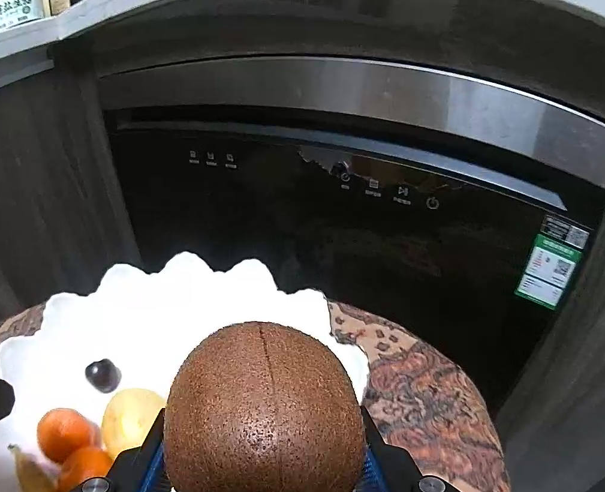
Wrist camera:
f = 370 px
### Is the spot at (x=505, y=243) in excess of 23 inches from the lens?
No

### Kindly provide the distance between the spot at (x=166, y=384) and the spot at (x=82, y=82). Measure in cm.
46.0

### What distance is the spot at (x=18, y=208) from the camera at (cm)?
41.3

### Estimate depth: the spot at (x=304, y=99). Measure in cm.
32.2

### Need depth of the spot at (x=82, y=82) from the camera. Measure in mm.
444

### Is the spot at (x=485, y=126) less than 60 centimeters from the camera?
Yes

